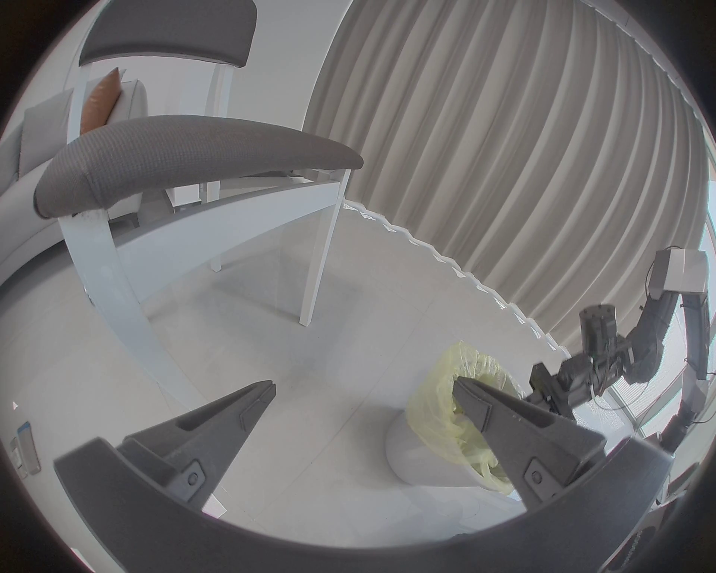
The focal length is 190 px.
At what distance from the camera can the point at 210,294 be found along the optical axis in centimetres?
49.7

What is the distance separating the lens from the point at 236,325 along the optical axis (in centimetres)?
46.0

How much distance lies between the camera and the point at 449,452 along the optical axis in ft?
0.558

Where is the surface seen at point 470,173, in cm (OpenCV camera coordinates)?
(73.3, -74.4, 103.7)

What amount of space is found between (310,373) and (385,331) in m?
0.287

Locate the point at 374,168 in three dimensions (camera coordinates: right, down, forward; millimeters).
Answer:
(133, -940, 1384)

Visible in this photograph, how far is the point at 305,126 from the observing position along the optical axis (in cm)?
150.0

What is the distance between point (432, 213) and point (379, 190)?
45.5cm

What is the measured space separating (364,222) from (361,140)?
0.705m

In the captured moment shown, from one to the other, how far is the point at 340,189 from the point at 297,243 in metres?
0.604

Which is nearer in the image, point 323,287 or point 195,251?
point 195,251

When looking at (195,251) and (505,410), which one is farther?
(195,251)

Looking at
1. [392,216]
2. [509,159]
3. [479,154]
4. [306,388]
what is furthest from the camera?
[392,216]

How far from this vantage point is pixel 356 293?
73.3cm

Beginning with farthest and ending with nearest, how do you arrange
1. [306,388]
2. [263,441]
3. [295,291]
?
[295,291], [306,388], [263,441]

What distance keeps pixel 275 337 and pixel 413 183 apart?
1294mm

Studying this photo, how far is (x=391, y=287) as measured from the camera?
83.5 centimetres

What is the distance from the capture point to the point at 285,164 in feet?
0.431

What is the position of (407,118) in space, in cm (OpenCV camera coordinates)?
(34.3, -118.4, 106.6)

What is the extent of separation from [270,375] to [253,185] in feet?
5.006

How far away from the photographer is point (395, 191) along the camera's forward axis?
1357 millimetres

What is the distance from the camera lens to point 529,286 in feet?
3.470
